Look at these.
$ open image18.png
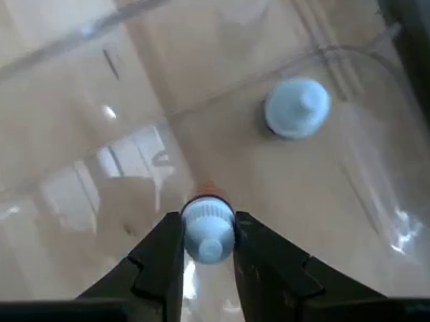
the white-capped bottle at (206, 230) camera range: 9.5 centimetres
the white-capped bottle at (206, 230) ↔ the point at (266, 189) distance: 5.8 centimetres
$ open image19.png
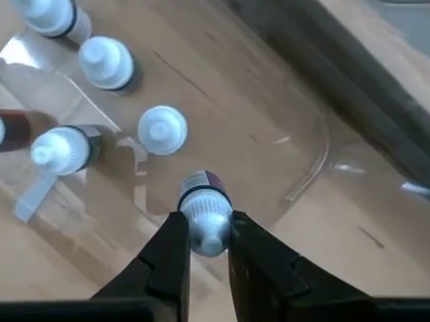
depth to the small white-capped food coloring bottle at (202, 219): 10.0 centimetres
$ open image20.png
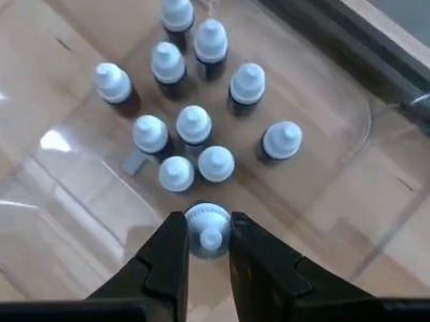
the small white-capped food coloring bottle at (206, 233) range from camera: 11.3 centimetres
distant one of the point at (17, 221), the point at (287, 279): the point at (17, 221)
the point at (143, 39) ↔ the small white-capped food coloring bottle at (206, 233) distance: 15.7 centimetres
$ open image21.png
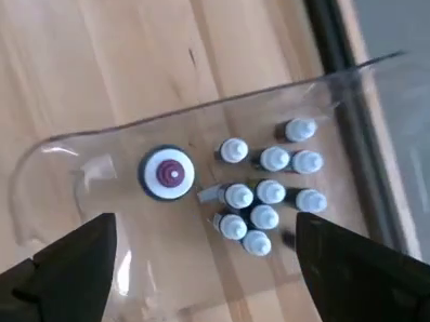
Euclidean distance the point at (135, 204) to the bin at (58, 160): 7.0 centimetres
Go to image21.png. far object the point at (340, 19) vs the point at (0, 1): the point at (340, 19)
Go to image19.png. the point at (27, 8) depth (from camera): 10.5 centimetres
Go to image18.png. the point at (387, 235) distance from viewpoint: 14.9 centimetres
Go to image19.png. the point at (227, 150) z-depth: 16.2 centimetres
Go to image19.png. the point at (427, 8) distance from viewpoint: 15.9 centimetres
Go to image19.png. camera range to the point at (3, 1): 14.7 centimetres
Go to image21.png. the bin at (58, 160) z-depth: 26.7 centimetres
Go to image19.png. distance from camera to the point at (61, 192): 15.9 centimetres
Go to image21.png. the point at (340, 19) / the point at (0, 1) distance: 27.2 centimetres
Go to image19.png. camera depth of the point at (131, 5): 15.1 centimetres
